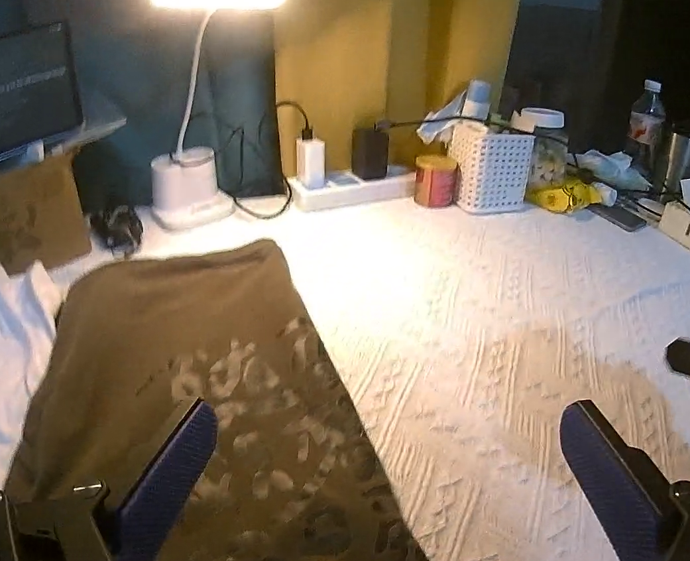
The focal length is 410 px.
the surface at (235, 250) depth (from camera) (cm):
39
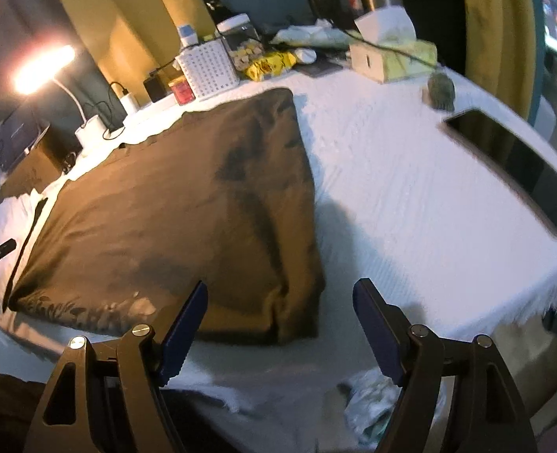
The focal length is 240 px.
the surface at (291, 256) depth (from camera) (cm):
15
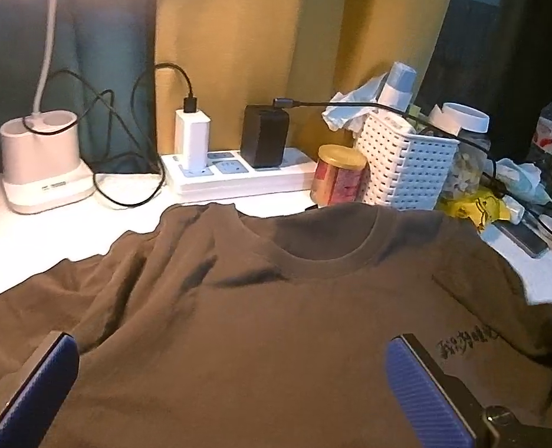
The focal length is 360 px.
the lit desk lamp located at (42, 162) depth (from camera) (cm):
32
